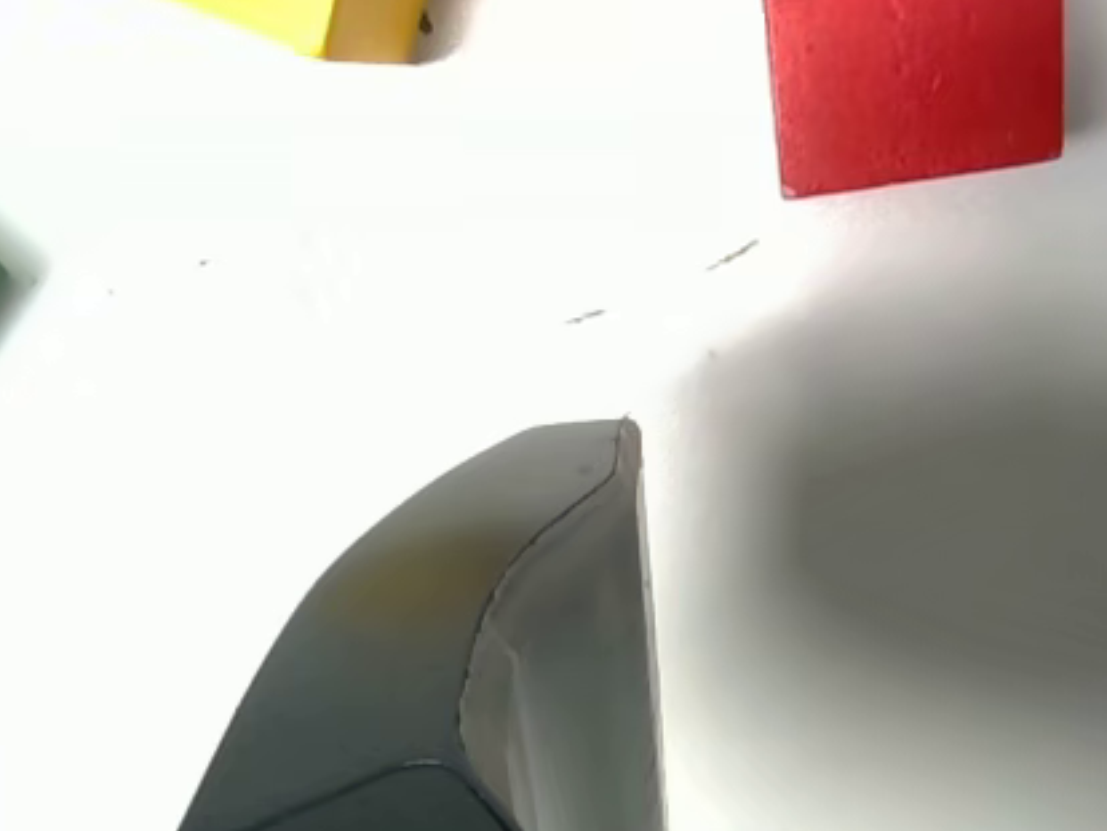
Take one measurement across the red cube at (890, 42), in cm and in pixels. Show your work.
True size ≈ 4.0 cm
Edge pixels: (768, 42), (1062, 42)
Size in pixels = 1062 − 768 = 294 px
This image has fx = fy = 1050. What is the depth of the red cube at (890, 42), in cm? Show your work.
Depth = focal length × true size ÷ size in pixels = 1050 × 4.0 ÷ 294 = 14.3 cm
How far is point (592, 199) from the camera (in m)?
0.196
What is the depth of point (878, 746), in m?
0.233
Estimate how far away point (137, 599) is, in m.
0.246
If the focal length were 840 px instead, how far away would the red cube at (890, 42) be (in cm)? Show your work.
Depth = focal length × true size ÷ size in pixels = 840 × 4.0 ÷ 294 = 11.4 cm
